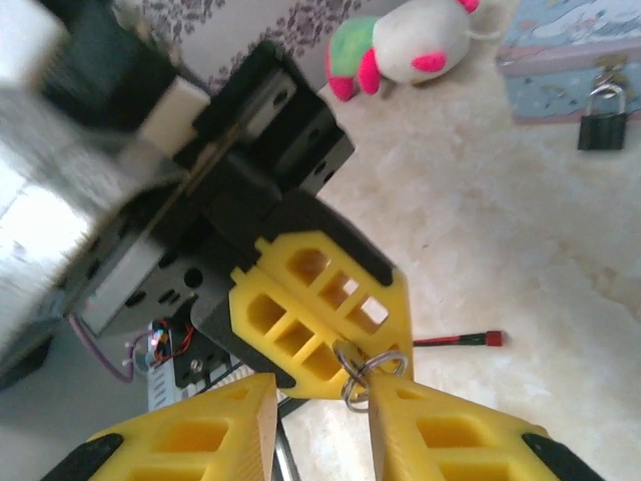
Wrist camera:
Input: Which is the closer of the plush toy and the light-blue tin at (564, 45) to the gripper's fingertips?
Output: light-blue tin
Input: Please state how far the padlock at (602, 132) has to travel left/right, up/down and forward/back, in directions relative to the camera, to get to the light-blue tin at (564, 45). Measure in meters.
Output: left: 0.033, up: 0.069, back: 0.003
